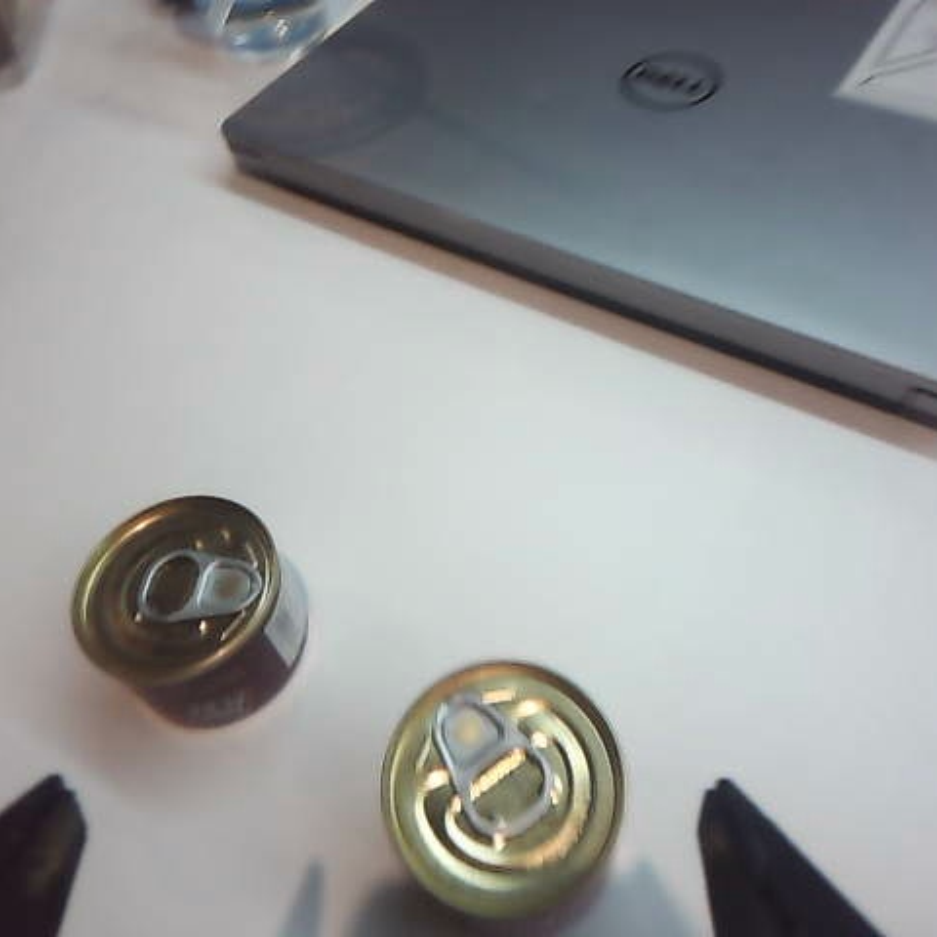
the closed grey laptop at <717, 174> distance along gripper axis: 27.3 cm
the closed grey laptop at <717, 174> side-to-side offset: Right 9.2 cm
